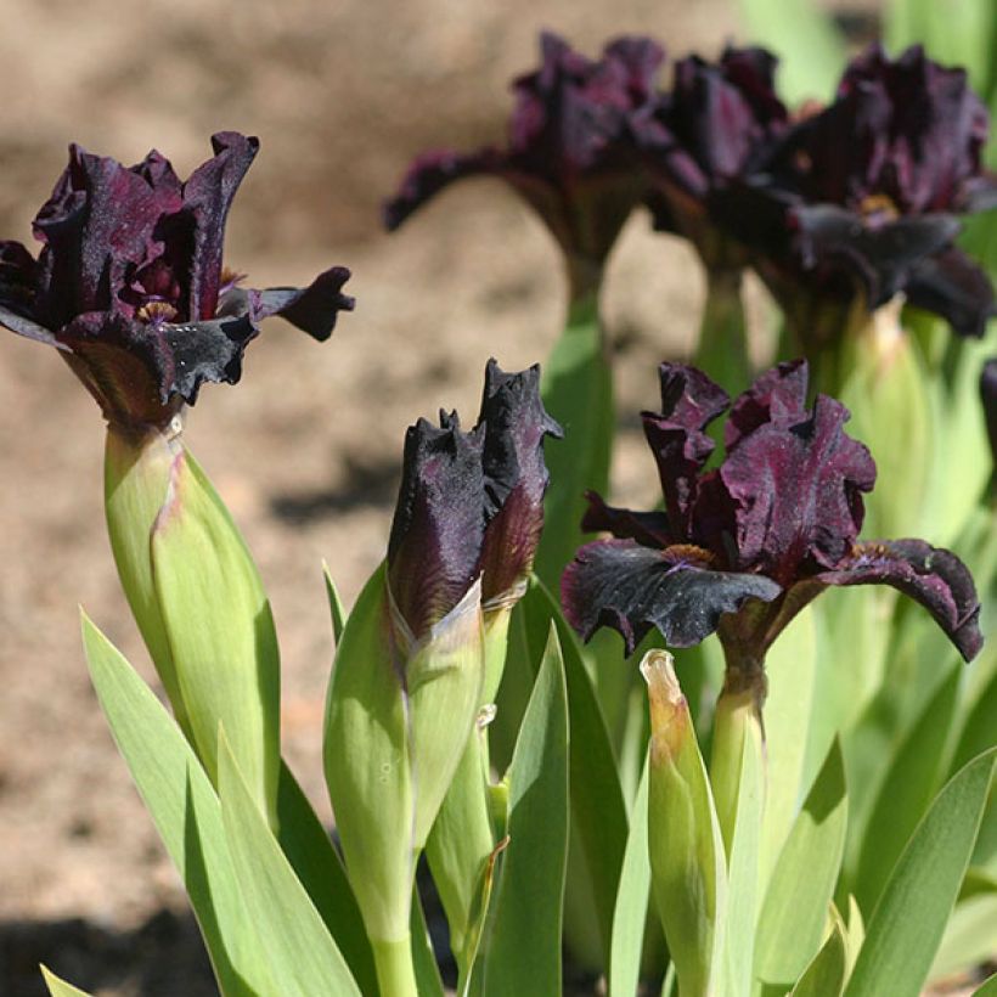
What depth would a depth sensor at the camera report for the pale green bud sheath at (x=196, y=603)? No need to be exact. 33 centimeters
How far do you reckon the ruffled petal at (x=512, y=474) is from the pale green bud sheath at (x=196, y=603)? No need to be exact. 5 centimeters
How far off is the ruffled petal at (x=512, y=474) from whoever took this picture? No need to be exact. 31 centimeters
I want to know how far the dark purple iris flower at (x=752, y=525) is from the camera. No need to be exact. 31 centimeters
